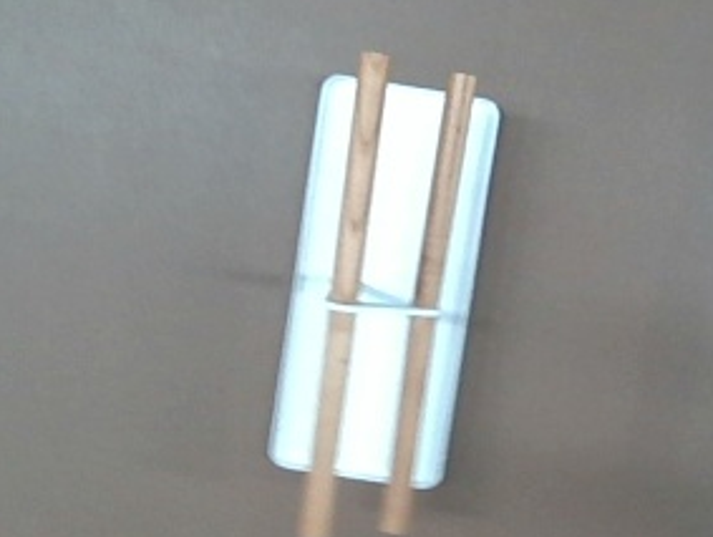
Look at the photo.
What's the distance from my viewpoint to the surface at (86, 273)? It's roughly 61.3 cm from the lens.
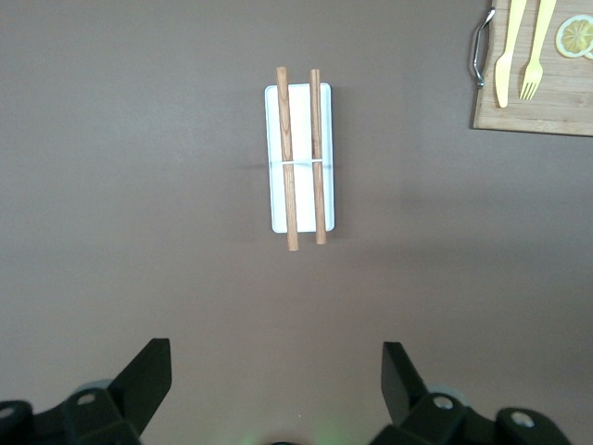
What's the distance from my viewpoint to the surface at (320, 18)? It's roughly 55.8 cm from the lens.
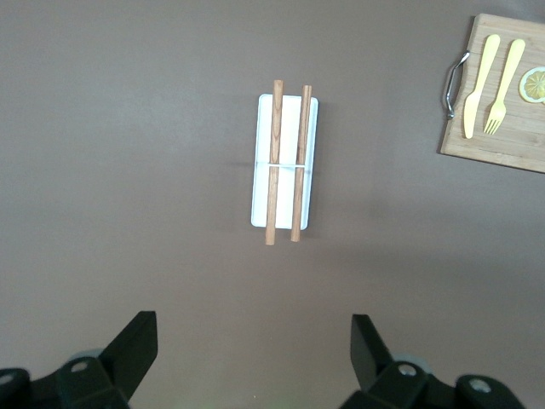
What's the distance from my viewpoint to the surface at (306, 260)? It's roughly 63.6 cm from the lens.
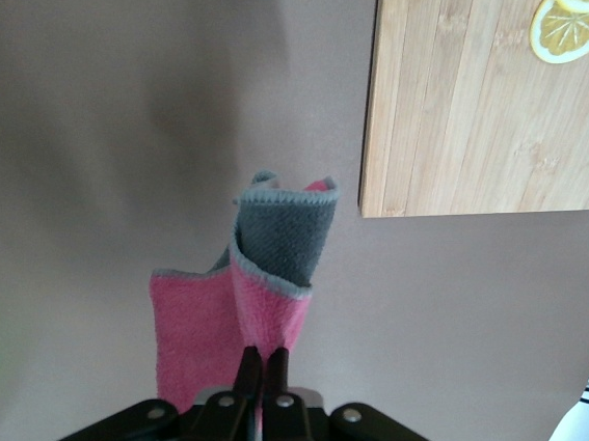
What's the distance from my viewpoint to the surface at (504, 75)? It's roughly 32.0 cm from the lens.
